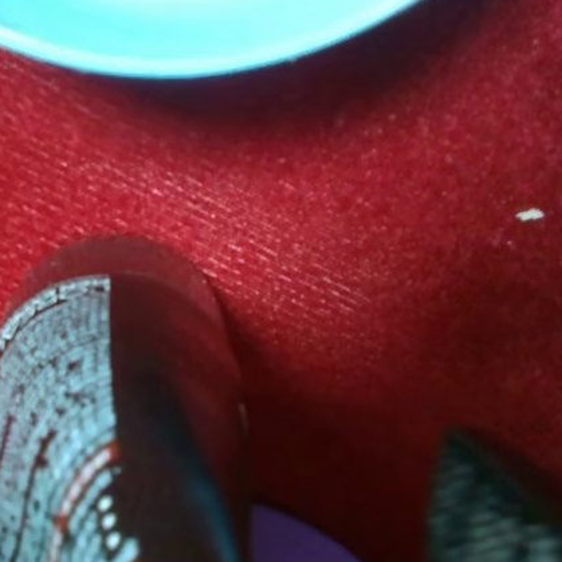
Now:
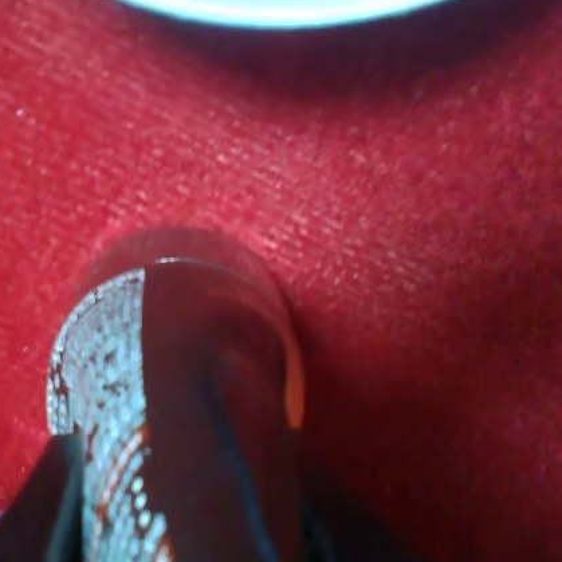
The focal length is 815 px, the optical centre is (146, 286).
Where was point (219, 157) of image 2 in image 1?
[154, 190]
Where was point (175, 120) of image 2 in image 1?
[108, 156]
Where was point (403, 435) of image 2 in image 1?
[351, 454]
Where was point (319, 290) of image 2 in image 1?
[260, 316]
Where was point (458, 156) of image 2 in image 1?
[383, 181]
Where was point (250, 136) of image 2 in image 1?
[182, 169]
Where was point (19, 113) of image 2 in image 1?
out of view
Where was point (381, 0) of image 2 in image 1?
[273, 46]
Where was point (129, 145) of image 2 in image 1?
[65, 183]
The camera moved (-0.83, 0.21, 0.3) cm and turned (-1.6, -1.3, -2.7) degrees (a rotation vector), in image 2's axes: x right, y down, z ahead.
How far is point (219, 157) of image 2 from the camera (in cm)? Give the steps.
In image 1: (154, 190)
Lens distortion: small
Corrected for the turn = (154, 190) rotated by (1.6, 1.3, 2.7) degrees = (178, 168)
Parallax in x = 178 - 219 = -41 px
Pixels from centre = 178 - 146 = 32 px
Depth = (focal length * move right - pixels from centre * move ahead) / parallax = (815 * (-0.83) - 32 * 0.3) / (-41) = (-676.45 - 9.6) / (-41) = -686.05 / (-41) = 16.7 cm
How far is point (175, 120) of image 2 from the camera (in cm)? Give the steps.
In image 1: (108, 156)
Lens distortion: small
Corrected for the turn = (108, 156) rotated by (1.6, 1.3, 2.7) degrees = (133, 131)
Parallax in x = 133 - 175 = -42 px
Pixels from centre = 133 - 146 = -13 px
Depth = (focal length * move right - pixels from centre * move ahead) / parallax = (815 * (-0.83) - (-13) * 0.3) / (-42) = (-676.45 - (-3.9)) / (-42) = -672.55 / (-42) = 16.0 cm
